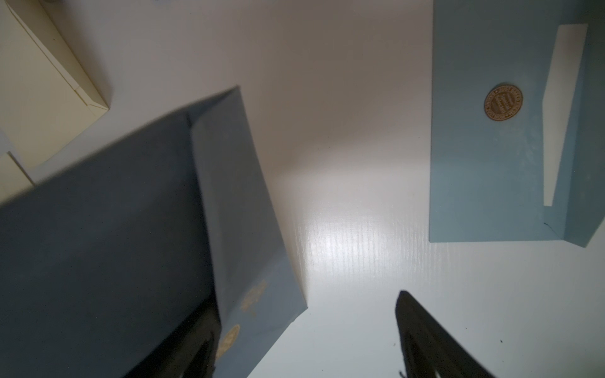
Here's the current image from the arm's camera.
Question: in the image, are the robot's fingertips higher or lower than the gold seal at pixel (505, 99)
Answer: lower

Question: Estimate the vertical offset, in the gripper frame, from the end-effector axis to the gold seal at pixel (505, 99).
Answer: up: 2.7 in

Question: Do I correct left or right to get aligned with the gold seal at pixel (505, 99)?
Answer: right

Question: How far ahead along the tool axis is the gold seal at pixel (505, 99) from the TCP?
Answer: 5.0 in

